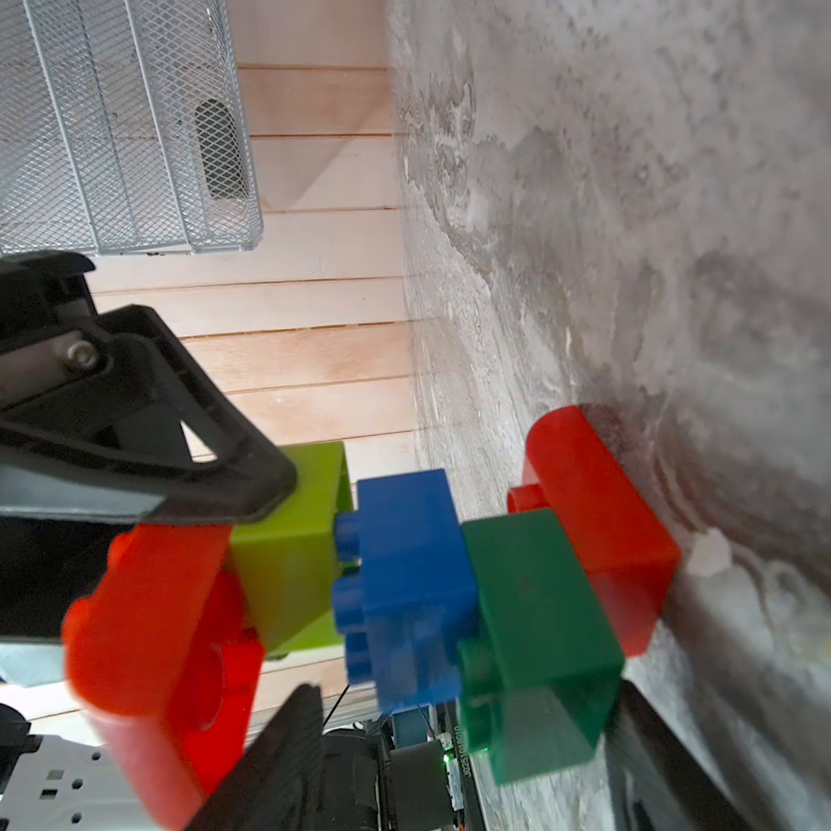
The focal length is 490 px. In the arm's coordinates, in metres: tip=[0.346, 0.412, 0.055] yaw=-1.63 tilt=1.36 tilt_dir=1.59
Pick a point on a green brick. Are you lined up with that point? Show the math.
Green brick: at (540, 664)
Going straight down, the gripper lands at: (656, 670)
Gap right in the picture ≈ 0.012 m, ignoring height (the point only appears left of the landing spot because of the viewpoint)
Gap up in the picture ≈ 0.028 m
Picture right, in the arm's axes = (cos(yaw), sin(yaw)) = (cos(-1.63), sin(-1.63)) = (-0.059, -0.998)
Picture up, in the arm's axes = (-sin(yaw), cos(yaw)) = (0.998, -0.059)
Move = gap right × picture right + gap up × picture up = 0.012 × (-0.059, -0.998) + 0.028 × (0.998, -0.059) = (0.027, -0.014) m
Goal = tip + move = (0.346, 0.412) + (0.027, -0.014) = (0.373, 0.398) m
Distance to move = √(0.027² + (-0.014)²) = 0.030 m
Lined up (within 0.02 m)? 0.030 ≥ 0.02, so no
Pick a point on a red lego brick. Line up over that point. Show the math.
Red lego brick: at (575, 479)
Going straight down, the gripper lands at: (656, 670)
Gap right in the picture ≈ -0.023 m
Gap up in the picture ≈ 0.031 m
Picture right, in the arm's axes = (cos(yaw), sin(yaw)) = (cos(-1.63), sin(-1.63)) = (-0.059, -0.998)
Picture up, in the arm's axes = (-sin(yaw), cos(yaw)) = (0.998, -0.059)
Move = gap right × picture right + gap up × picture up = -0.023 × (-0.059, -0.998) + 0.031 × (0.998, -0.059) = (0.032, 0.021) m
Goal = tip + move = (0.346, 0.412) + (0.032, 0.021) = (0.378, 0.433) m
Distance to move = √(0.032² + 0.021²) = 0.038 m
Lined up before the move (within 0.02 m)? 0.038 ≥ 0.02, so no
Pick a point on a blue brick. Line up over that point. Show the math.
Blue brick: at (409, 600)
Going straight down, the gripper lands at: (656, 670)
Gap right in the picture ≈ 0.000 m
Gap up in the picture ≈ 0.032 m
Picture right, in the arm's axes = (cos(yaw), sin(yaw)) = (cos(-1.63), sin(-1.63)) = (-0.059, -0.998)
Picture up, in the arm's axes = (-sin(yaw), cos(yaw)) = (0.998, -0.059)
Move = gap right × picture right + gap up × picture up = 0.000 × (-0.059, -0.998) + 0.032 × (0.998, -0.059) = (0.032, -0.002) m
Goal = tip + move = (0.346, 0.412) + (0.032, -0.002) = (0.378, 0.410) m
Distance to move = √(0.032² + (-0.002)²) = 0.032 m
Lined up before the move (within 0.02 m)? 0.032 ≥ 0.02, so no
